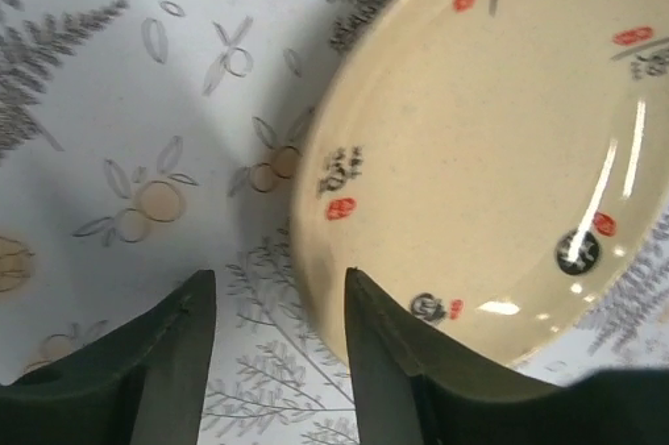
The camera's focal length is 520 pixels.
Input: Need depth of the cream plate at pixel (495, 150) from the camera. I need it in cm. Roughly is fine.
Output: 17 cm
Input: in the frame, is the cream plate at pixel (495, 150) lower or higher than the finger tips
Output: higher
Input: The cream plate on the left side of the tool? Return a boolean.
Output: false
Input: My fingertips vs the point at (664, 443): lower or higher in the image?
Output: higher
